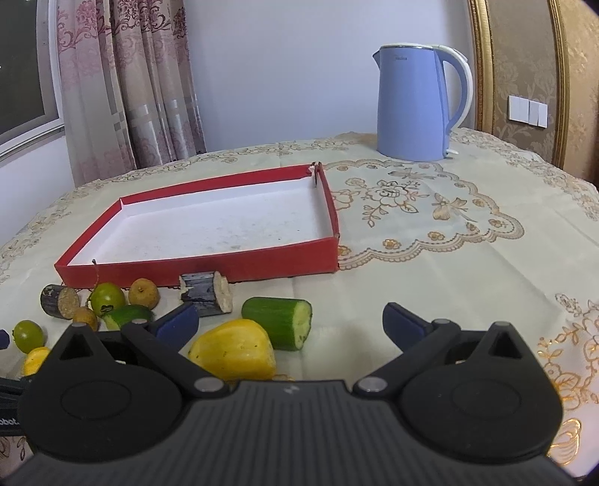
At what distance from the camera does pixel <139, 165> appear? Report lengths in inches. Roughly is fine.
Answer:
About 37 inches from the camera.
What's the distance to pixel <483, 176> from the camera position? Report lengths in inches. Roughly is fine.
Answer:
Looks like 15 inches.
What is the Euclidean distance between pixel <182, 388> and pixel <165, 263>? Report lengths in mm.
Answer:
Estimated: 186 millimeters.
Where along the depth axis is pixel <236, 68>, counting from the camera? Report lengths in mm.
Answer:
1107 millimeters from the camera.
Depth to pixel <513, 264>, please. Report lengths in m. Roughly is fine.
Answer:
0.21 meters.
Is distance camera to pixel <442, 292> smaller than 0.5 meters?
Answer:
Yes.
